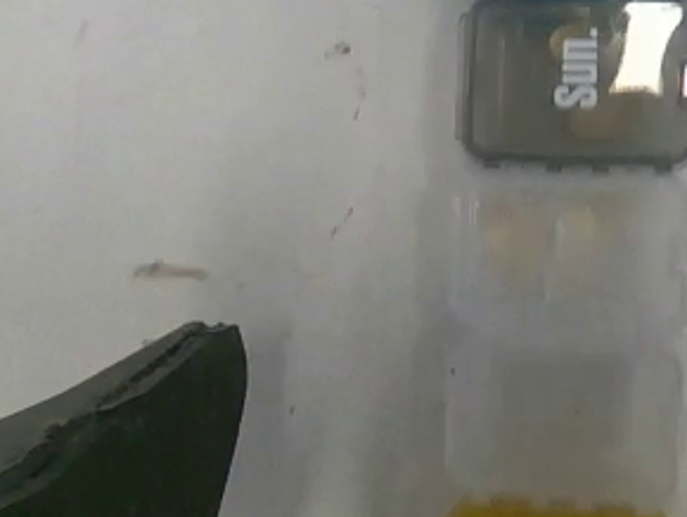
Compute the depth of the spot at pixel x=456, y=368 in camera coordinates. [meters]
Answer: That's 0.167 meters.
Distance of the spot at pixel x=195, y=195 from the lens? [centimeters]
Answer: About 19.2 centimeters.
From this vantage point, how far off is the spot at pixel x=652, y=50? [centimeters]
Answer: I'd estimate 14.4 centimeters.
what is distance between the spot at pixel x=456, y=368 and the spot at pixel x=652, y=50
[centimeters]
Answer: It's about 6.5 centimeters.
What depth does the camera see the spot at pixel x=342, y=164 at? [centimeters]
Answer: It's 18.3 centimeters away.
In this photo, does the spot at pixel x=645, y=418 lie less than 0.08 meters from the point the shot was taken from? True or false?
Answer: false
